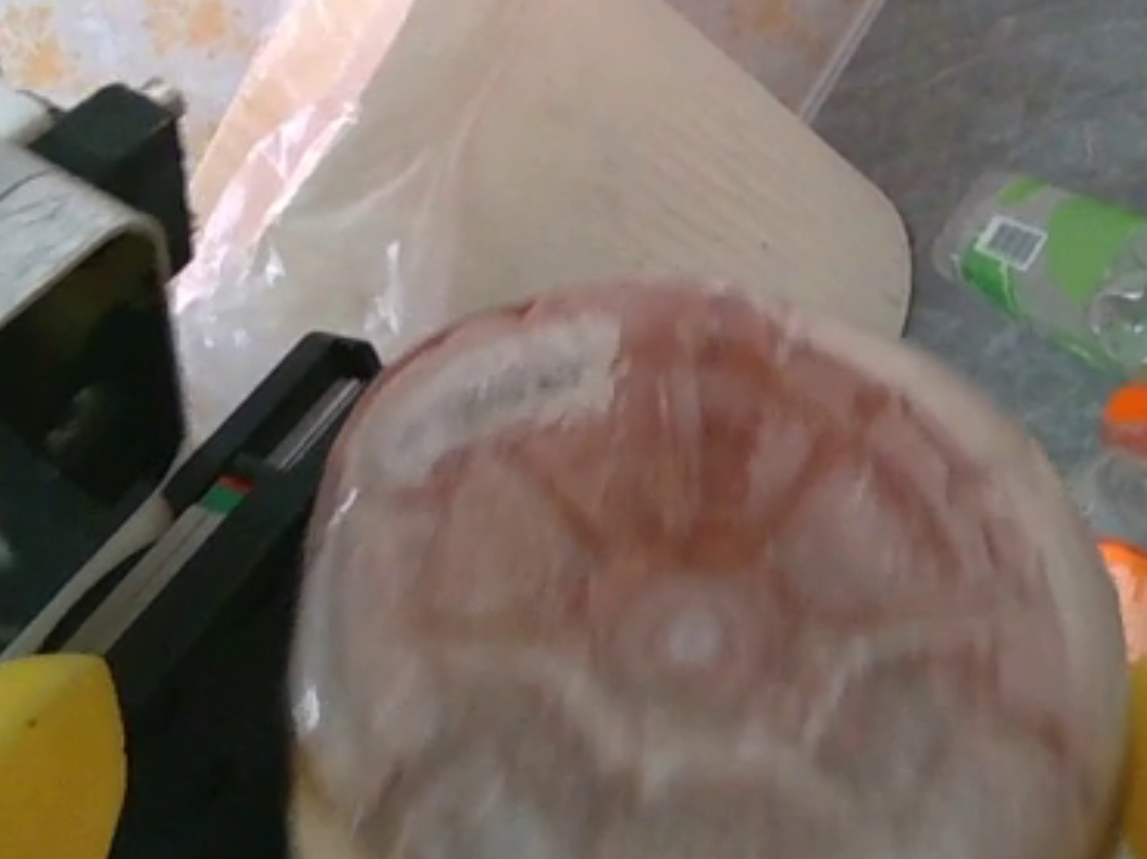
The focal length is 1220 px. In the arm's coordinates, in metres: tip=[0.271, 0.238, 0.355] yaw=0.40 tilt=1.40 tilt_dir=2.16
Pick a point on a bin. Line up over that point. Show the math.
Bin: pixel (568, 106)
Where the gripper would land: below the image
Offset right in the image ≈ -0.154 m
Offset up in the image ≈ 0.366 m
Image right, in the arm's axes = (cos(yaw), sin(yaw)) = (cos(0.40), sin(0.40)) = (0.921, 0.389)
Image up, in the arm's axes = (-sin(yaw), cos(yaw)) = (-0.389, 0.921)
Move = offset right * image right + offset up * image up = -0.154 * (0.921, 0.389) + 0.366 * (-0.389, 0.921) = (-0.284, 0.277) m
Goal = tip + move = (0.271, 0.238) + (-0.284, 0.277) = (-0.013, 0.515) m
Distance to move = sqrt((-0.284)^2 + 0.277^2) = 0.397 m
Lined up to begin with (within 0.02 m)? 0.397 >= 0.02, so no
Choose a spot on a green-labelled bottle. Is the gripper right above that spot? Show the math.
Green-labelled bottle: pixel (1067, 265)
Where the gripper would land: below the image
Offset right in the image ≈ -0.048 m
Offset up in the image ≈ 0.298 m
Image right, in the arm's axes = (cos(yaw), sin(yaw)) = (cos(0.40), sin(0.40)) = (0.921, 0.389)
Image up, in the arm's axes = (-sin(yaw), cos(yaw)) = (-0.389, 0.921)
Move = offset right * image right + offset up * image up = -0.048 * (0.921, 0.389) + 0.298 * (-0.389, 0.921) = (-0.160, 0.256) m
Goal = tip + move = (0.271, 0.238) + (-0.160, 0.256) = (0.111, 0.494) m
Distance to move = sqrt((-0.160)^2 + 0.256^2) = 0.302 m
Lined up (within 0.02 m)? 0.302 >= 0.02, so no
